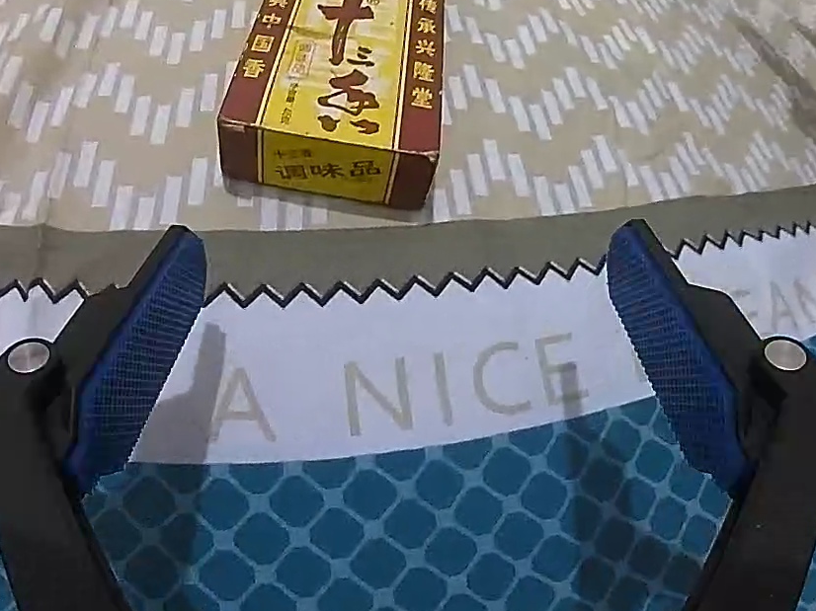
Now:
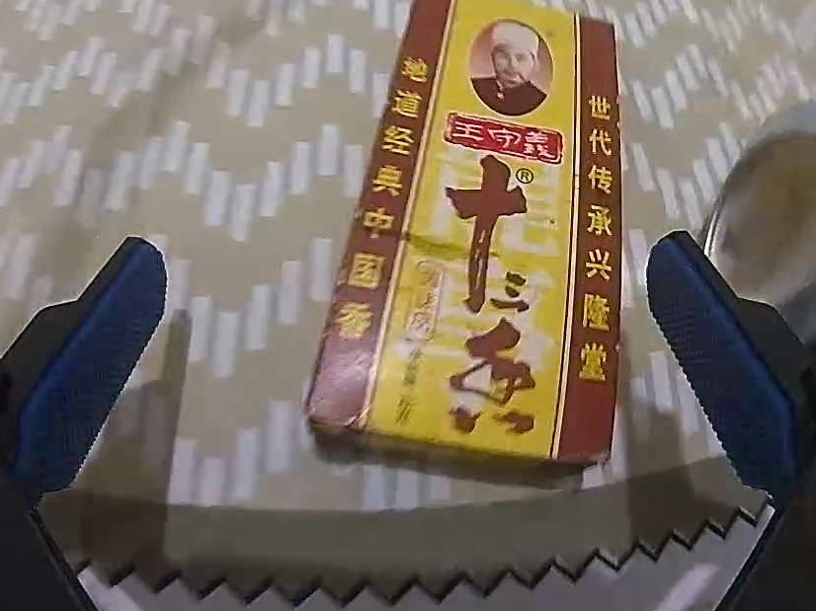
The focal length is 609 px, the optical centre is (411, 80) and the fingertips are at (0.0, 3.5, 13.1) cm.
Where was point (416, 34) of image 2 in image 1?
out of view
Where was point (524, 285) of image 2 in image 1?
[370, 53]
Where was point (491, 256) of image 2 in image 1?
[348, 38]
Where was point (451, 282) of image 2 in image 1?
[320, 50]
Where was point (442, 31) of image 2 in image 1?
out of view
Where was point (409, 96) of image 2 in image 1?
out of view
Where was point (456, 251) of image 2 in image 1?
[324, 35]
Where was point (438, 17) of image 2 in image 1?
out of view
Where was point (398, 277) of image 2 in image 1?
[284, 46]
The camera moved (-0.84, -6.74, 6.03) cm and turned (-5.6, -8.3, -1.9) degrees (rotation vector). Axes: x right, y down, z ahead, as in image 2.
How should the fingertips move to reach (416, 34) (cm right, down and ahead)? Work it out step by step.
Same point in image 1: out of view, so can't triangulate
Estimated depth ≈ 16.1 cm
Right of the camera = (x - centre x) * depth / focal length = (416 - 411) * 16.1 / 609 = 0.1 cm
Down from the camera = (y - centre y) * depth / focal length = (34 - 80) * 16.1 / 609 = -1.2 cm
From the fingertips = (right, down, depth) - fingertips = (0.1, -1.2, 16.1) - (0.0, 3.5, 13.1) = (0.1, -4.7, 3.0) cm
If I closed now, would that point be between the fingertips? no
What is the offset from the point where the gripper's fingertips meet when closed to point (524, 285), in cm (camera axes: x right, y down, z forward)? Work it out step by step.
Same point in image 1: (370, 53)
Lens distortion: small
Without the rotation = (370, 53) rotated by (5.6, 8.3, 1.9) degrees = (460, -7)
Parallax in y = -7 - 285 = -292 px
Pixels from centre = -7 - 80 = -87 px
Depth = (focal length * move down - pixels from centre * move ahead) / parallax = (609 * (-6.74) - (-87) * 6.03) / (-292) = (-4104.66 - (-524.61)) / (-292) = -3580.05 / (-292) = 12.3 cm
Right of the camera ≈ 2.4 cm
Down from the camera ≈ 4.4 cm
From the fingertips = (right, down, depth) - fingertips = (2.4, 4.4, 12.3) - (0.0, 3.5, 13.1) = (2.4, 0.9, -0.8) cm
If I closed now, would that point be between the fingertips? maybe
